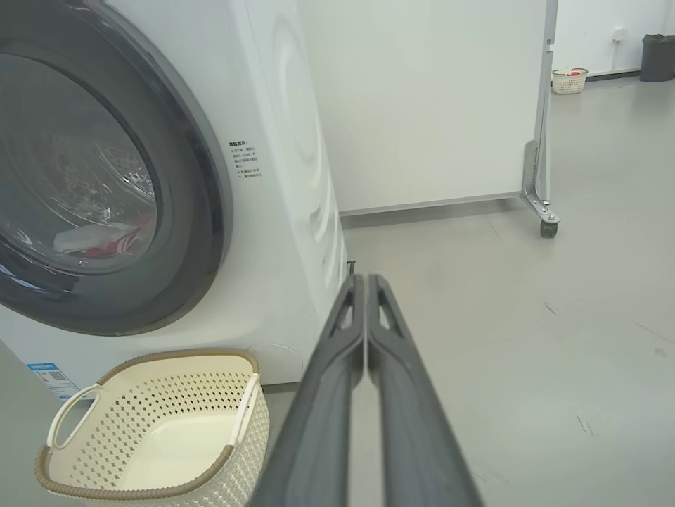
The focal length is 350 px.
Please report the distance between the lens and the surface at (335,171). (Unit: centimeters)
I'd estimate 103.9 cm.
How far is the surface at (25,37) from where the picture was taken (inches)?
Looks like 14.5 in.
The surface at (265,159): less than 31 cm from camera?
Nope
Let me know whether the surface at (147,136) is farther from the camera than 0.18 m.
Yep
